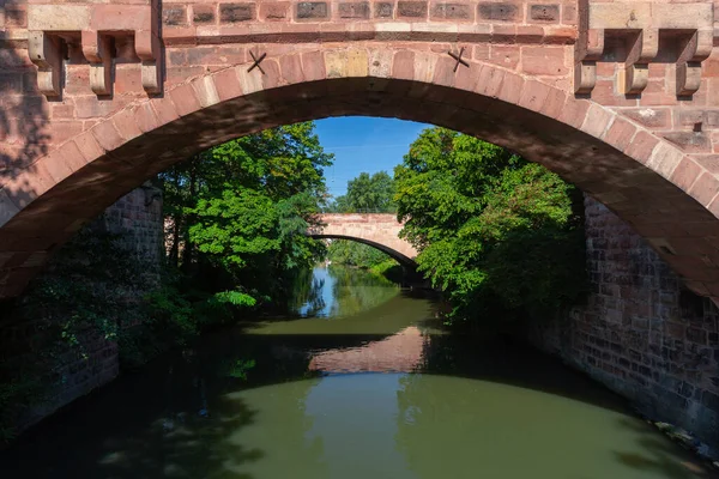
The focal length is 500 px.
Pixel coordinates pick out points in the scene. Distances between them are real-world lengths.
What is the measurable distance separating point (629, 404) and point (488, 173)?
5.78 metres

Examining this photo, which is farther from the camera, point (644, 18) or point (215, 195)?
point (215, 195)

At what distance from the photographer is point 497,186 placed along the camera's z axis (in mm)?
10984

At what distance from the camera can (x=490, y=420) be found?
6930mm

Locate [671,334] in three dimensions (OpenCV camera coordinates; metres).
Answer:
(3.82, 1.16, 6.11)

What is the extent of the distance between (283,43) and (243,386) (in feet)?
20.8

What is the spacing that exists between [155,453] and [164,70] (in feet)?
14.5

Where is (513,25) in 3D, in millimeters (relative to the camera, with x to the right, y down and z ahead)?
(1113, -1546, 3611)

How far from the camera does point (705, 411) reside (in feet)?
18.3

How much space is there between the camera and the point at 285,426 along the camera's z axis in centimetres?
671

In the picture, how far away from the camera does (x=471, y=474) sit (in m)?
5.45

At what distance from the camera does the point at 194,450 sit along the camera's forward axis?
5.86 meters

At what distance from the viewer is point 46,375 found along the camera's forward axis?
626 cm

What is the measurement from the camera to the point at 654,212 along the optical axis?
4488 mm

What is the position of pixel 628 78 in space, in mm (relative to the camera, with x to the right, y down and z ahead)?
(1921, -1151, 3568)

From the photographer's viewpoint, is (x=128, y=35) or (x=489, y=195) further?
(x=489, y=195)

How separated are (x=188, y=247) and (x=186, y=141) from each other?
8.96 metres

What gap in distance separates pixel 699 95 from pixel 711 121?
213 millimetres

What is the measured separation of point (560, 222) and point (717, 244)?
4.75 meters

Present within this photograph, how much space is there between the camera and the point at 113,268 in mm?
6230

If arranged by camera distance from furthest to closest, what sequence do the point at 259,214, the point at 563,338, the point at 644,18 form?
the point at 259,214 → the point at 563,338 → the point at 644,18

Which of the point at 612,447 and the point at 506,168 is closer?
the point at 612,447

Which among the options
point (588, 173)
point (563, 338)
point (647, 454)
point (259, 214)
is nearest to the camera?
point (588, 173)
